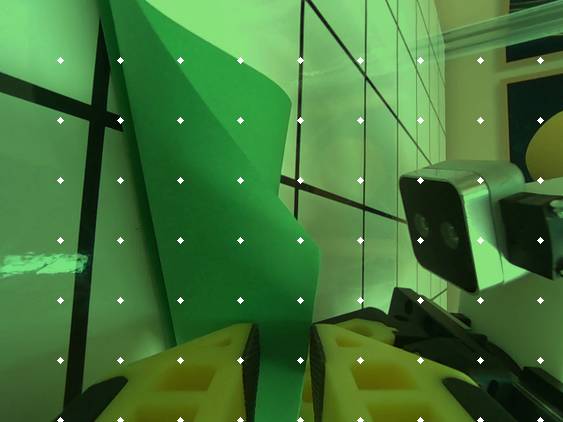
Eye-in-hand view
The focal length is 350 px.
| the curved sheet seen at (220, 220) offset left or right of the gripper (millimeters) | left by 16 |
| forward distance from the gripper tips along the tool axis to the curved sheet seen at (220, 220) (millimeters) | 5 |
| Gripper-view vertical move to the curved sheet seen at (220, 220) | up |
